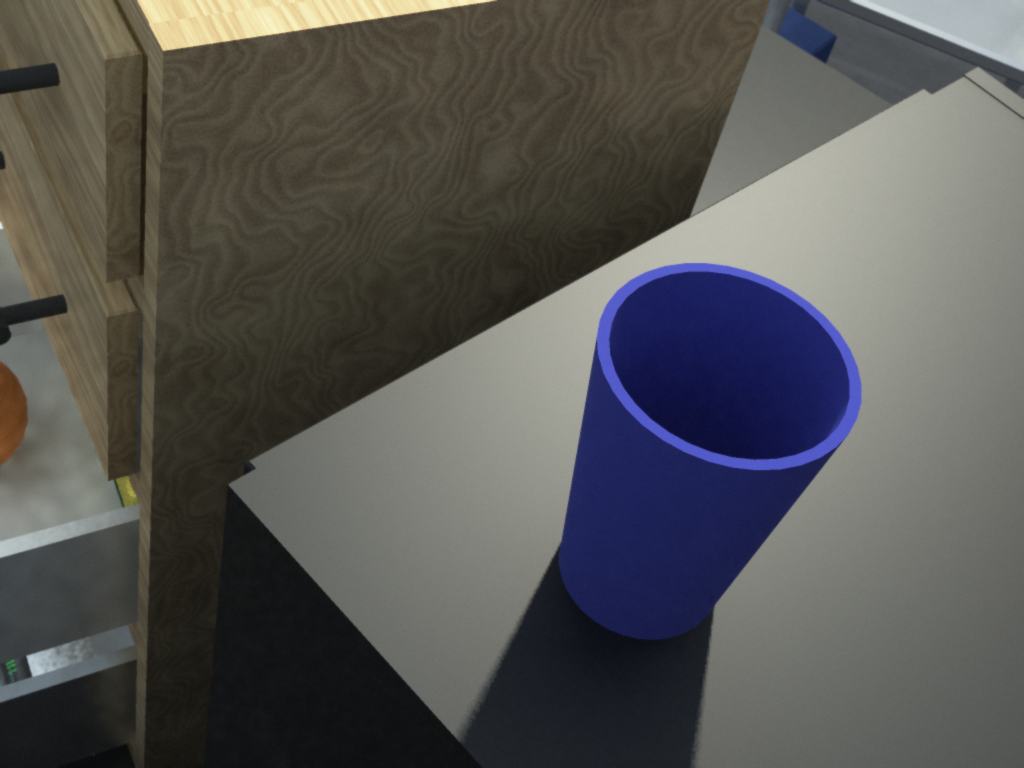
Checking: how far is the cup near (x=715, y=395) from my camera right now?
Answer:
That's 0.427 m.
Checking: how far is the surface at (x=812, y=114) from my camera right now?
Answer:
Its depth is about 1.340 m.
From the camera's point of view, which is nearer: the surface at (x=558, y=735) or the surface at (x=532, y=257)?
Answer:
The surface at (x=558, y=735) is the nearer one.
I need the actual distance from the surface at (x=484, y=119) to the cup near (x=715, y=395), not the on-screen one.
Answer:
I get 0.182 m.
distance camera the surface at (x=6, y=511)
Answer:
About 0.778 m from the camera.
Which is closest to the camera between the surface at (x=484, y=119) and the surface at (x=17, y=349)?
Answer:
The nearer one is the surface at (x=484, y=119).
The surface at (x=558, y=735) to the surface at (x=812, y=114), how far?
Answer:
About 1.014 m, straight-line.
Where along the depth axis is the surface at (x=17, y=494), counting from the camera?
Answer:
0.785 m, roughly.
